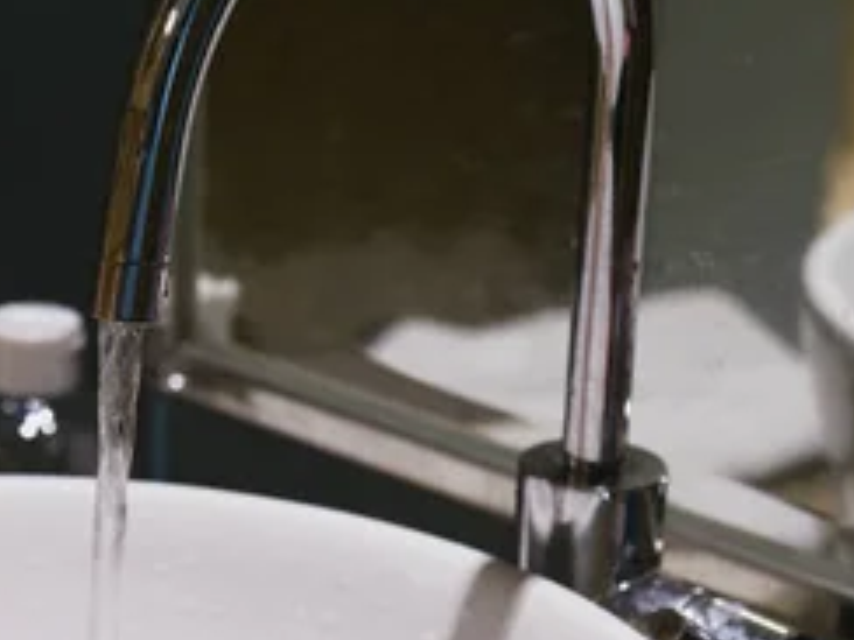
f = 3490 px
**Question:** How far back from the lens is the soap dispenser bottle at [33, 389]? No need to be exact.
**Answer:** Its depth is about 143 cm.

